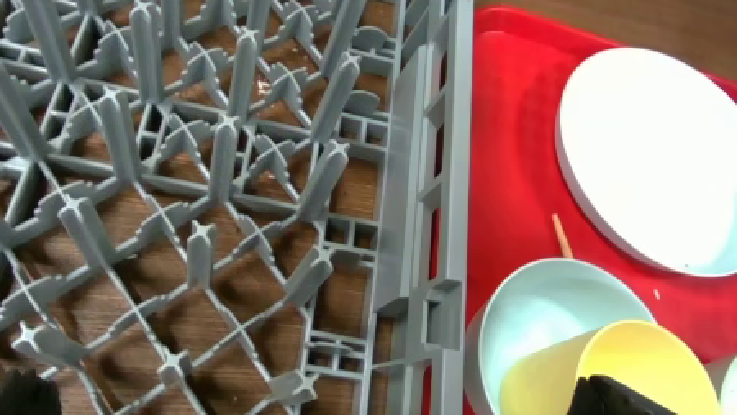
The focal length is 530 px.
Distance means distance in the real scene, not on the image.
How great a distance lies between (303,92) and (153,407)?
211mm

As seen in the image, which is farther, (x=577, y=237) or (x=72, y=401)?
(x=577, y=237)

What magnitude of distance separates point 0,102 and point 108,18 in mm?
124

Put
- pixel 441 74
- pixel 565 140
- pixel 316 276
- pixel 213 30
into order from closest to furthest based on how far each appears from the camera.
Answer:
pixel 316 276, pixel 441 74, pixel 213 30, pixel 565 140

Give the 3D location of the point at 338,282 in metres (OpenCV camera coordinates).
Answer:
(-0.019, 0.044, 0.312)

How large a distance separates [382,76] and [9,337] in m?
0.277

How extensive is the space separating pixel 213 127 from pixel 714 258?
1.176 feet

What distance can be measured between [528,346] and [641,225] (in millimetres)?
136

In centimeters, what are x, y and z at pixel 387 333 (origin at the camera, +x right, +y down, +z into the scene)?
(1.0, 7.2, 30.3)

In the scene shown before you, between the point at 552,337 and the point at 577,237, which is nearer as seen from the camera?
the point at 552,337

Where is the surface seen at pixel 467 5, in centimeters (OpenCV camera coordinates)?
(5.3, -10.9, 29.5)

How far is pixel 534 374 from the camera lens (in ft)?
0.935

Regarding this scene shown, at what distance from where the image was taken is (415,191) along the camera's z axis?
288 mm

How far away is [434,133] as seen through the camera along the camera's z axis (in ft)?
0.983

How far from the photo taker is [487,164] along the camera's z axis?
1.250 feet

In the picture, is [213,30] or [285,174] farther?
[213,30]

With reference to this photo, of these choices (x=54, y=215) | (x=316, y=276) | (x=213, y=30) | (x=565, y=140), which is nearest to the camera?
(x=316, y=276)

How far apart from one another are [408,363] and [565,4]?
14.45 inches

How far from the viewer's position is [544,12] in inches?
18.18

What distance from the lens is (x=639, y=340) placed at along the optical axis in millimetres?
256

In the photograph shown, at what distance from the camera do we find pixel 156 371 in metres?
0.265

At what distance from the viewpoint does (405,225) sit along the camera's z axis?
28.2 cm

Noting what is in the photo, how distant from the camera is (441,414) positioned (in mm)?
204
